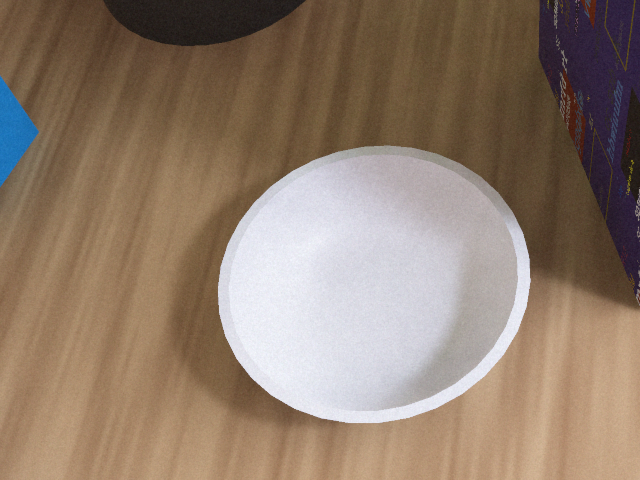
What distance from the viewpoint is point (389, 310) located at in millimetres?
268

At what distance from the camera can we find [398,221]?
27.9cm

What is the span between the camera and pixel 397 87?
12.27 inches

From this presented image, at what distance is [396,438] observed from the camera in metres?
0.254

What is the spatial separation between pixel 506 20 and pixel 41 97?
0.156 meters

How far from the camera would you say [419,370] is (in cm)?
25.7

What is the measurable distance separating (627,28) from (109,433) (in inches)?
6.54

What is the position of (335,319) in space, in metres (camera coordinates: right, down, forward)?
(0.004, 0.022, 0.270)

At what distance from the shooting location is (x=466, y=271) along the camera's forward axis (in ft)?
0.878

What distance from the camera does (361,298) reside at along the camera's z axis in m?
0.271

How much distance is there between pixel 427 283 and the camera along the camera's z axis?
270mm

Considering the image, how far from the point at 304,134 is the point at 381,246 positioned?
51 mm

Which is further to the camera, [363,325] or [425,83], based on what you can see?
[425,83]

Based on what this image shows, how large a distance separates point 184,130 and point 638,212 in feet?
0.480

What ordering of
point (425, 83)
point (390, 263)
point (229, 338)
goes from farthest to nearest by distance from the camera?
point (425, 83), point (390, 263), point (229, 338)

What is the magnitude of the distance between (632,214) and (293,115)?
0.375ft

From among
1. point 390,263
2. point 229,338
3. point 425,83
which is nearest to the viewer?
point 229,338

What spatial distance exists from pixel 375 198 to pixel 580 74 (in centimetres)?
6.4

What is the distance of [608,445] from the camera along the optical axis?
24.4 cm

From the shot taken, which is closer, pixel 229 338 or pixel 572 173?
pixel 229 338

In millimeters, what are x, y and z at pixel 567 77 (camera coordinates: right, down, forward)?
(69, -45, 276)

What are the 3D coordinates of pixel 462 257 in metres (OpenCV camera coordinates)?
(0.039, 0.005, 0.269)
